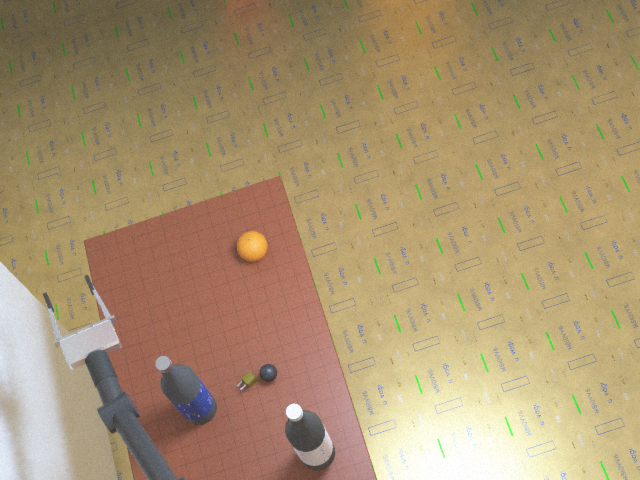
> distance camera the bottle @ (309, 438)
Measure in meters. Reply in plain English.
Somewhere near 2.16m.
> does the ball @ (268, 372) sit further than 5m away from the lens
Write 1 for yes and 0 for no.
0
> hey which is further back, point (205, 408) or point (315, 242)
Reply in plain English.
Probably point (315, 242).
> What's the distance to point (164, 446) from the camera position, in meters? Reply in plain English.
2.41m, roughly.
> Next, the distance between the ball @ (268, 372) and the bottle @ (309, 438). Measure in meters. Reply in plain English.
Just about 0.29m.
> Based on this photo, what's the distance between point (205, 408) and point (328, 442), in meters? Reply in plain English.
I'd say 0.29m.
